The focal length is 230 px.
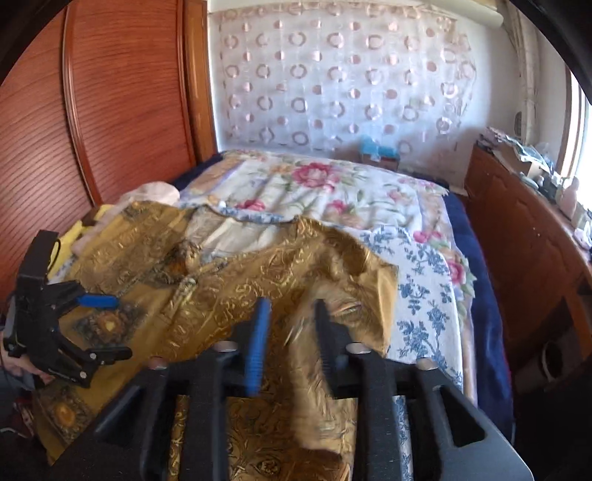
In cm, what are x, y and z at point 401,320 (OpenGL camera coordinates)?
(12.6, -8.7, -22.9)

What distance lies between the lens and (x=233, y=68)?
1.586 metres

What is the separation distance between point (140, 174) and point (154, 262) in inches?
35.18

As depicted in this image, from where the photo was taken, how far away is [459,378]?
16.0cm

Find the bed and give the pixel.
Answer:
(426, 266)

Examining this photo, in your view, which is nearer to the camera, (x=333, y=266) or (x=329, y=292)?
(x=329, y=292)

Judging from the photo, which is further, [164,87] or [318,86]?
[318,86]

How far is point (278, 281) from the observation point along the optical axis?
0.265m

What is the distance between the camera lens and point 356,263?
0.277 m

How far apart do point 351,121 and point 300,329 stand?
1899 millimetres

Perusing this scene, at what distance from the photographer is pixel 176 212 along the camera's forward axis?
1.275 ft

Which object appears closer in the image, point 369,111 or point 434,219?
point 434,219

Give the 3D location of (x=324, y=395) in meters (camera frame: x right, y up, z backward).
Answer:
(0.028, -0.125, -0.159)

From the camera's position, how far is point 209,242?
0.334m

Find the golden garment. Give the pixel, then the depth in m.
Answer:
[229,281], 0.267 m

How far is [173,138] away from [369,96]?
1489 mm

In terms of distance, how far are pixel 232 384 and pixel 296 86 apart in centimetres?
206.6

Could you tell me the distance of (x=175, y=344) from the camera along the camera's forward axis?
196 millimetres

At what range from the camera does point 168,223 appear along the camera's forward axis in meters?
0.364
